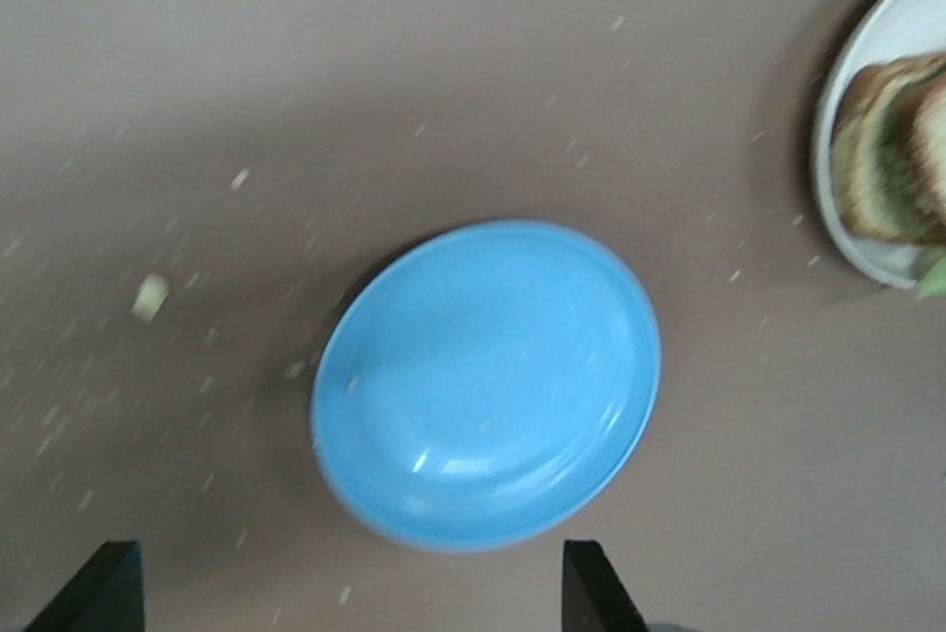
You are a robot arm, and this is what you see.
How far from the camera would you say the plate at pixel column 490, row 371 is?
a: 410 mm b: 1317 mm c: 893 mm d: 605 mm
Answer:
a: 410 mm
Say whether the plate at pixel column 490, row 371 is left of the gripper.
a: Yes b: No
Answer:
b: No
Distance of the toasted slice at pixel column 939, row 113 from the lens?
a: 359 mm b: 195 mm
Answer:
a: 359 mm
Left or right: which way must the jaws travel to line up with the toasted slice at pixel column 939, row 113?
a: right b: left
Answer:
a: right
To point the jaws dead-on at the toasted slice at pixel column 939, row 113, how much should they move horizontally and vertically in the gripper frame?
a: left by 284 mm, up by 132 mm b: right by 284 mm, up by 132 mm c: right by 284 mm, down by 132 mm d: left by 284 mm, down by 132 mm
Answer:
b: right by 284 mm, up by 132 mm
